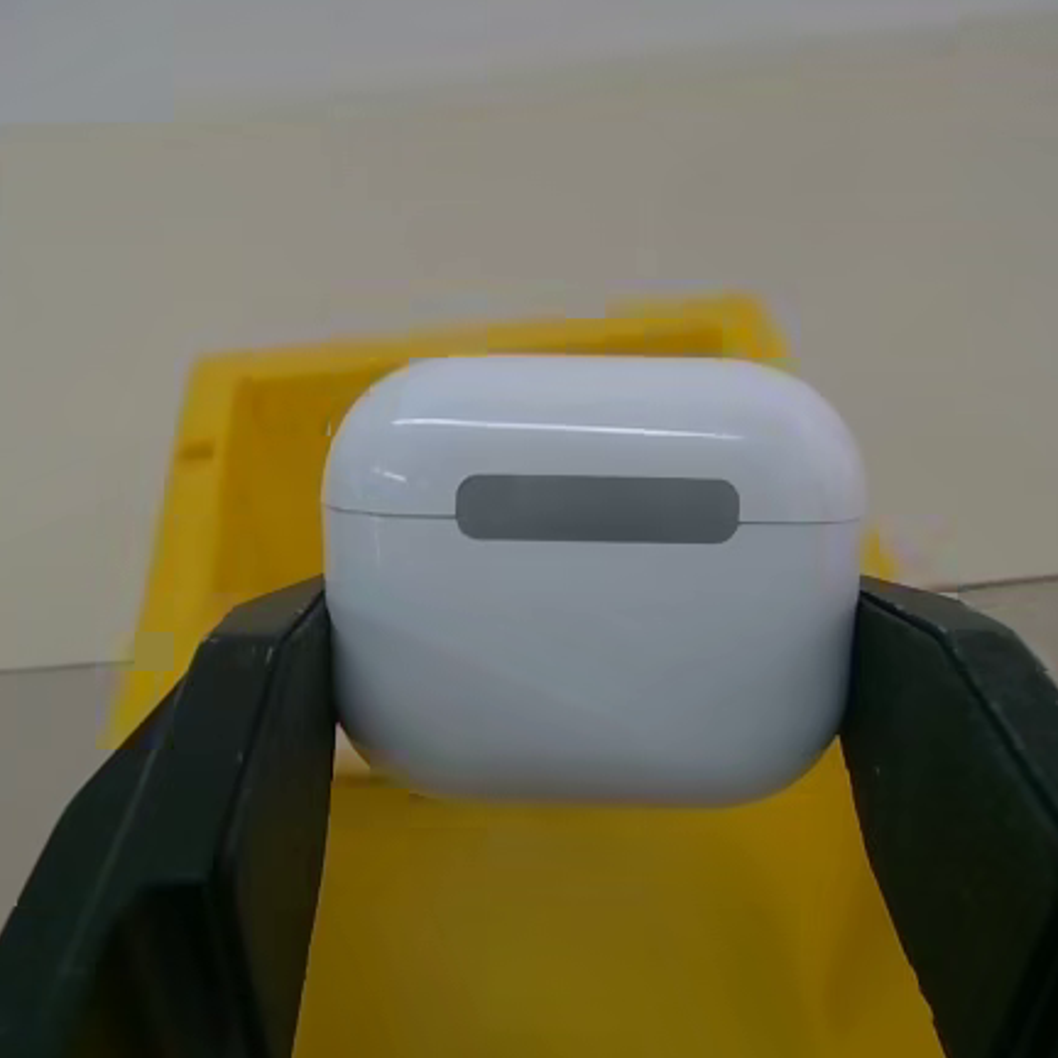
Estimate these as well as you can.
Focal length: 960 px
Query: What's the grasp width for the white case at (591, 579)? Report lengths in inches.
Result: 1.9
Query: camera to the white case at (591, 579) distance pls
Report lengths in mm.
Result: 84
